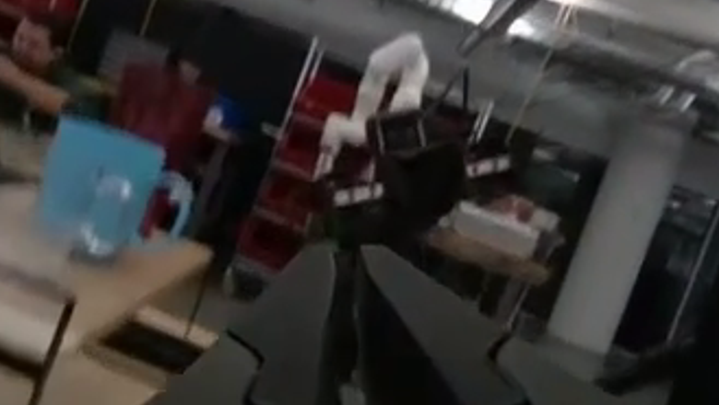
Nearer to camera: the spot at pixel [108, 176], or the spot at pixel [261, 73]?
spot at pixel [108, 176]
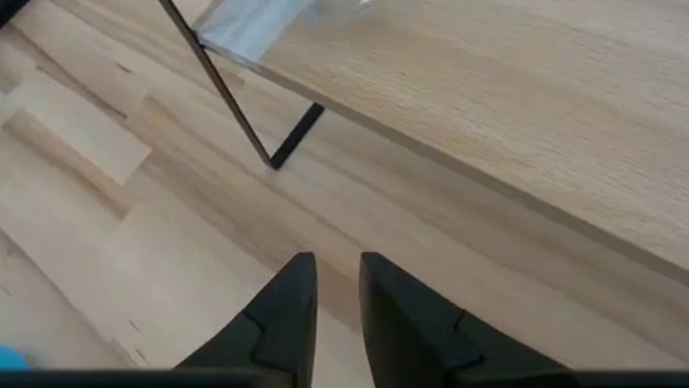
Nearer to camera: the spot at pixel [336, 283], or the spot at pixel [429, 338]?
spot at pixel [429, 338]
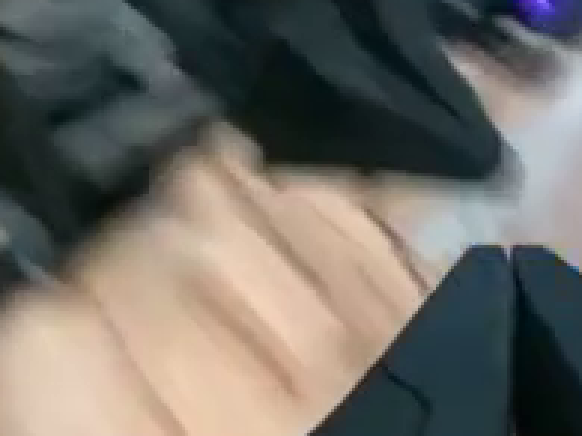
Nearer to camera: the spot at pixel [440, 249], or the spot at pixel [52, 350]?
spot at pixel [440, 249]
